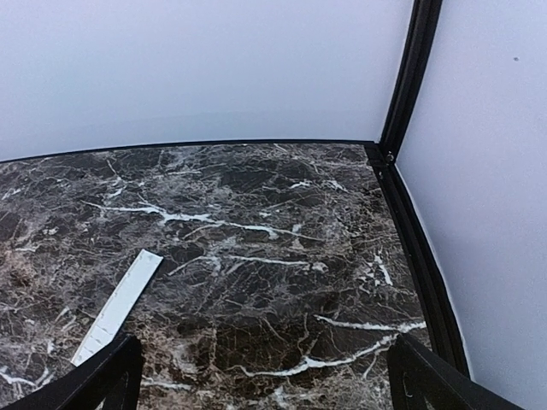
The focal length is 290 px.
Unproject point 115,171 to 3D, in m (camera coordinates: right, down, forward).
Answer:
(-0.227, -0.052, 0.404)

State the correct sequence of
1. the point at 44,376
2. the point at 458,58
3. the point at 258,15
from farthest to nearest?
the point at 258,15 > the point at 458,58 > the point at 44,376

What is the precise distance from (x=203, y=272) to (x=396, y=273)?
0.677 ft

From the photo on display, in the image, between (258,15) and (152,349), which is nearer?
(152,349)

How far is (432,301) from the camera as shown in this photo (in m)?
0.272

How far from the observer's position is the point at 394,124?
43.3 cm

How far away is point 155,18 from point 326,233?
0.361 meters

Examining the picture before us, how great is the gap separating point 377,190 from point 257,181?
0.534 ft

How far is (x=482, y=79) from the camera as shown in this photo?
0.241 m

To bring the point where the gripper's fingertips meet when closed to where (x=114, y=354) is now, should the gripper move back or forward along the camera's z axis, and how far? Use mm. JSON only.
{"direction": "back", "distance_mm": 19}

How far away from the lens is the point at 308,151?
1.419 ft

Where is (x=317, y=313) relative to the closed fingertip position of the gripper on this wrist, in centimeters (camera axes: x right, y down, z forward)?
(5.0, 5.2, 17.2)

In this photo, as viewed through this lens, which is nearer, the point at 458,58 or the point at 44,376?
the point at 44,376

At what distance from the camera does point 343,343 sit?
0.244 meters

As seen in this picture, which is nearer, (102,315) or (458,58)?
(102,315)

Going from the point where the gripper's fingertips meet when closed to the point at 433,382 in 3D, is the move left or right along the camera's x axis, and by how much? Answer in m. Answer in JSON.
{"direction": "right", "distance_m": 0.047}

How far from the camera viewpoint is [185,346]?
9.52 inches

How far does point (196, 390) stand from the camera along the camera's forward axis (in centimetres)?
21.4

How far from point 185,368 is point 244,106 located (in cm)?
36.5

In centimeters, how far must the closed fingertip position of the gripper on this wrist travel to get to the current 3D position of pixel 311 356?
17.1

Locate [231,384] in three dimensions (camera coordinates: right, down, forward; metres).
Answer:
(-0.029, 0.154, 0.219)

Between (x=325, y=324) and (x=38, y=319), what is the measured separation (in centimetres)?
31.2

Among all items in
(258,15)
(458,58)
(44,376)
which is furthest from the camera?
(258,15)

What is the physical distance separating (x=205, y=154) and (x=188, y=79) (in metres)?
0.117

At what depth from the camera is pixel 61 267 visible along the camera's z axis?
29.0 centimetres

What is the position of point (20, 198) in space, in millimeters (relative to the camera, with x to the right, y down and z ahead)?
(-402, -12, 367)

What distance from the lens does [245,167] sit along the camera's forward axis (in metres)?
0.406
